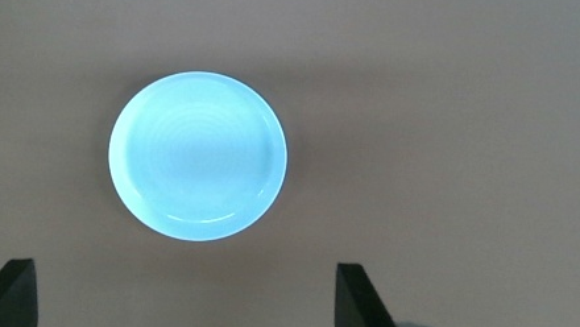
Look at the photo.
Is the plate located at 197,154 inside 30 inches of the manipulator's finger tips?
Options: No | Yes
Yes

